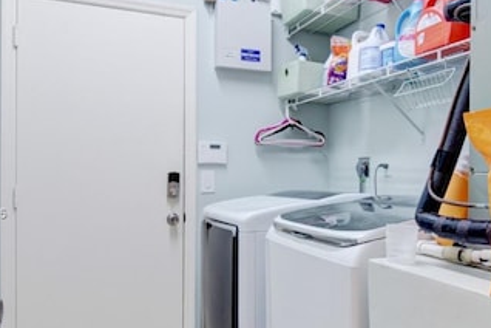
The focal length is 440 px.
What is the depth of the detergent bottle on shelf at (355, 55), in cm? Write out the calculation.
Edges: (360, 30), (350, 80)
Physical size ≈ 25.7 cm
Apparent size = √((360 − 350)² + (80 − 30)²) = 51 px
Depth = focal length × physical size ÷ apparent size = 440 × 25.7 ÷ 51 = 221.7 cm
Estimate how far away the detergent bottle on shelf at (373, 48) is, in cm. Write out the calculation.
Edges: (378, 23), (366, 73)
Physical size ≈ 25.0 cm
Apparent size = √((378 − 366)² + (73 − 23)²) = 51 px
Depth = focal length × physical size ÷ apparent size = 440 × 25.0 ÷ 51 = 215.7 cm
